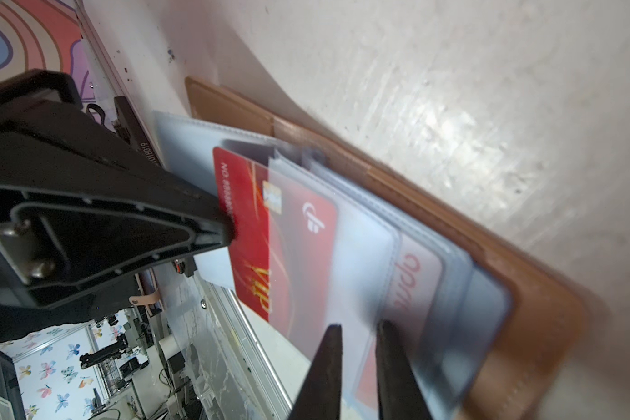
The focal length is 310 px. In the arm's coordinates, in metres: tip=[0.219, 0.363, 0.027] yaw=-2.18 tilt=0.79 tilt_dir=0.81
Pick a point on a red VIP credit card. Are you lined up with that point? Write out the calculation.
Red VIP credit card: at (284, 218)
Spot straight below the gripper: (367, 330)
Gap right in the image ≈ -0.036 m
Gap up in the image ≈ 0.026 m
Image right, in the arm's axes = (cos(yaw), sin(yaw)) = (cos(-2.18), sin(-2.18)) = (-0.572, -0.820)
Image up, in the arm's axes = (-sin(yaw), cos(yaw)) = (0.820, -0.572)
Move = gap right · image right + gap up · image up = -0.036 · (-0.572, -0.820) + 0.026 · (0.820, -0.572) = (0.042, 0.015) m
Target = tip + move = (0.219, 0.363) + (0.042, 0.015) = (0.261, 0.378) m
Length of the move = √(0.042² + 0.015²) = 0.045 m
Lined up (within 0.02 m)? 0.045 ≥ 0.02, so no
